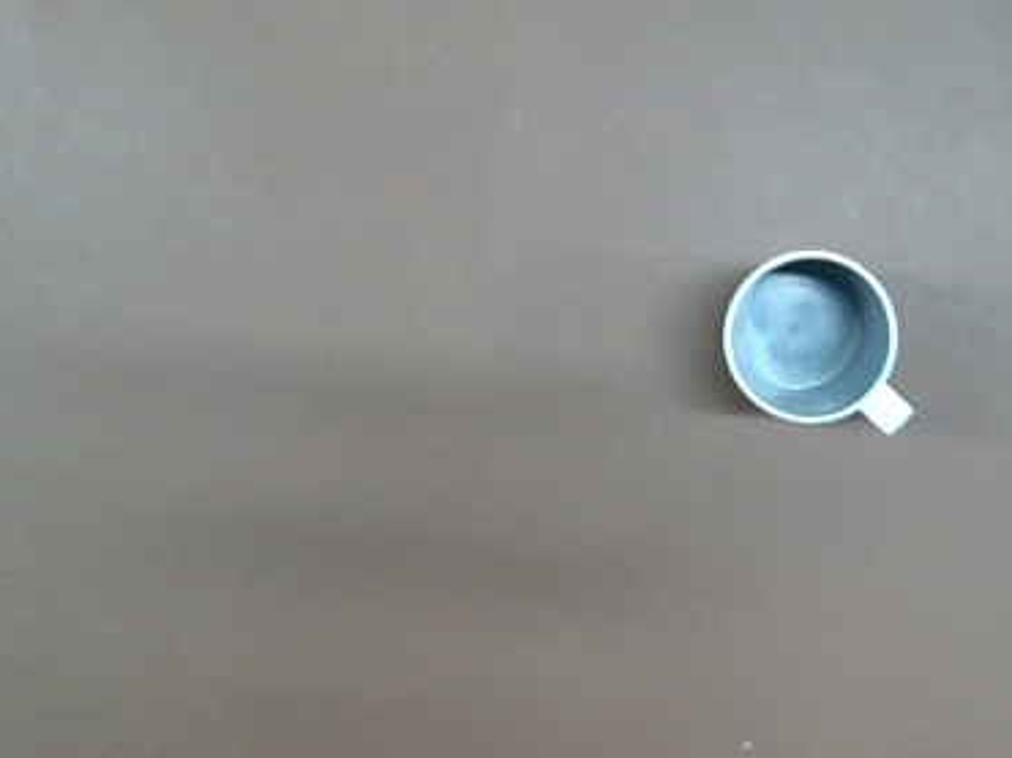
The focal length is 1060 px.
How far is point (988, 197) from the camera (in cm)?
56.8
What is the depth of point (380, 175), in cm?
60.0
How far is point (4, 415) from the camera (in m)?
0.66
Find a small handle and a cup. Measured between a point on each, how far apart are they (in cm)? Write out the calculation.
Small handle: at (896, 413), depth ≈ 59.9 cm
Cup: at (811, 331), depth ≈ 59.2 cm
Difference across the image ≈ 6.7 cm
Depth difference = 59.9 - 59.2 = 0.7 cm
Total distance = √(difference across the image² + depth difference²) = √(6.7² + 0.7²) = 6.7 cm
